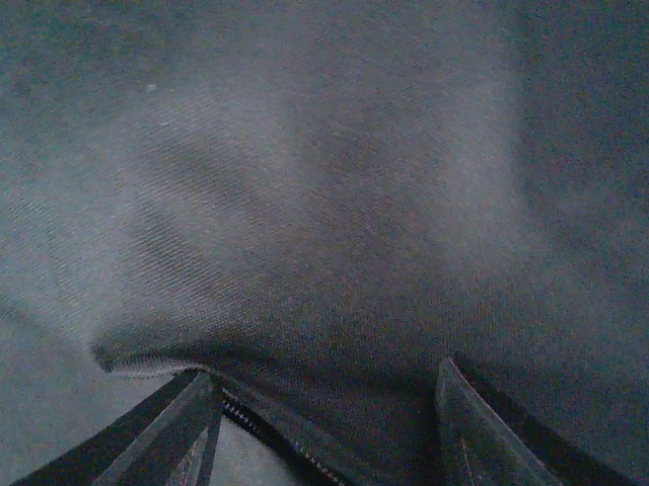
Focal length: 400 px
So how far away from us is the spot at (395, 254) in this picture?
Options: 4.6 centimetres | 2.6 centimetres | 8.0 centimetres | 14.1 centimetres
Answer:
8.0 centimetres
Based on this photo, what's the distance between the spot at (395, 254) and the spot at (386, 382)?
Options: 4.7 centimetres | 8.8 centimetres | 2.5 centimetres
Answer:
2.5 centimetres
Compared with the spot at (319, 276), is the spot at (486, 433) closer to the camera?
Options: Yes | No
Answer:
Yes
Tell me how far into the scene the spot at (353, 299) sits, measured from the camera.
Options: 7.8 centimetres | 12.3 centimetres | 4.9 centimetres
Answer:
7.8 centimetres
Let me know the depth of the spot at (386, 382).
Options: 3.7 centimetres | 34.7 centimetres | 7.8 centimetres | 16.4 centimetres
Answer:
7.8 centimetres
